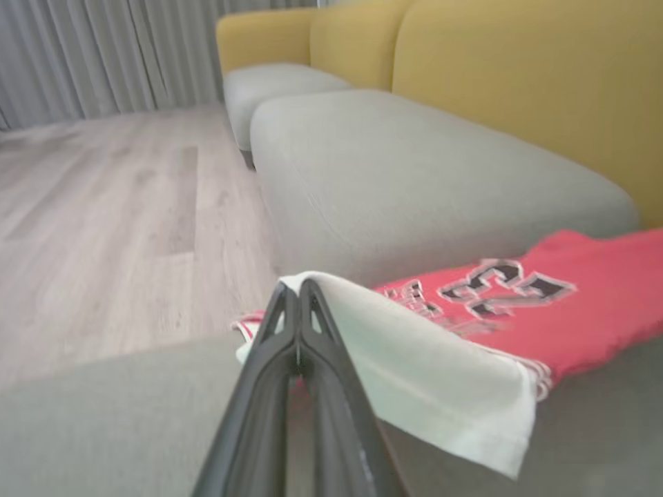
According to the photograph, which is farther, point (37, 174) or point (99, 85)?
point (99, 85)

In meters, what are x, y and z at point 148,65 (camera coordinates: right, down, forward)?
(-1.567, -1.578, 2.767)

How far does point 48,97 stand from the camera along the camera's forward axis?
2.613 metres

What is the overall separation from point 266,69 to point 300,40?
19.52 inches

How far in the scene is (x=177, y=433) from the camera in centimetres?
21.4

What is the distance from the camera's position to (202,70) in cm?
293.1

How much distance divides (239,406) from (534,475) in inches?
8.16

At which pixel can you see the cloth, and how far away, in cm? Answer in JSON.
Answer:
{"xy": [440, 386], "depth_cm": 13.9}

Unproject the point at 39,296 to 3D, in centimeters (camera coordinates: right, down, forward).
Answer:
(-83.5, 13.6, 86.1)

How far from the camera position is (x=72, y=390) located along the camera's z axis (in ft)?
0.823

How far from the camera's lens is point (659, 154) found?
0.608m

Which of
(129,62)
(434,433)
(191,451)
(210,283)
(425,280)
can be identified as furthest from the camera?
(129,62)

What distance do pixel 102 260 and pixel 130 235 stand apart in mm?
157

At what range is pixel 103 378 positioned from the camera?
0.261m

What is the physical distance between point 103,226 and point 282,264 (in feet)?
2.473

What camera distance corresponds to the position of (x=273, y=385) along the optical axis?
0.068 meters

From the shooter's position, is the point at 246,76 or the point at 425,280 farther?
the point at 246,76

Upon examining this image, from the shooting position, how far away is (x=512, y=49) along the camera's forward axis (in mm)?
865
